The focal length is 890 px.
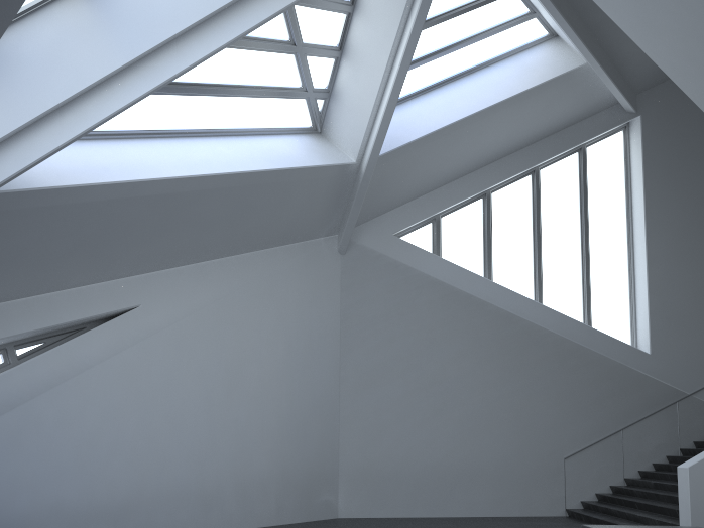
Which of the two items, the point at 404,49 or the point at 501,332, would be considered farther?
the point at 501,332

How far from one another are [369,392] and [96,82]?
34.0 ft

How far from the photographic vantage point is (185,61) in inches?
439

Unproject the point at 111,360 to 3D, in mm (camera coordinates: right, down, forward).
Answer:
(-3604, 1441, 13223)

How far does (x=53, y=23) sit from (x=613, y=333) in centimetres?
1562

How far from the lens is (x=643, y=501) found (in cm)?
1740

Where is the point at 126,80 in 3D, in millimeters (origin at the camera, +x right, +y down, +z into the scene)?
(-2712, -2208, 10792)

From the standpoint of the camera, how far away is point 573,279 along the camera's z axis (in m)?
21.6

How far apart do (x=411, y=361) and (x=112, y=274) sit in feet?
25.6

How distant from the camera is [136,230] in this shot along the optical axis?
13.4 meters

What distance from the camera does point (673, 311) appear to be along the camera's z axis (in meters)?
21.6

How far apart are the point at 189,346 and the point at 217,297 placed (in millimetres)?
1163

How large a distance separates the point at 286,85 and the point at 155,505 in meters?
7.56

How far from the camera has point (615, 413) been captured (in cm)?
2061

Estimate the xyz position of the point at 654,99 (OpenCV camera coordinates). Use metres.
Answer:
(7.41, -4.03, 22.52)

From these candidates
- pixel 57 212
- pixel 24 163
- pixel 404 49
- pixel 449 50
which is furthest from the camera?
pixel 449 50

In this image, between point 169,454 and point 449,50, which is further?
point 449,50

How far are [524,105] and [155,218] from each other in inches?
376

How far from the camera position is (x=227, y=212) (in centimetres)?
1508

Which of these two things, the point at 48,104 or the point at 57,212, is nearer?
the point at 48,104

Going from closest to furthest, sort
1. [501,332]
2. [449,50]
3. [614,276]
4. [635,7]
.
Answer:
[635,7]
[449,50]
[501,332]
[614,276]

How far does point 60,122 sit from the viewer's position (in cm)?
1037

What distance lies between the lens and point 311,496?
17.5 metres
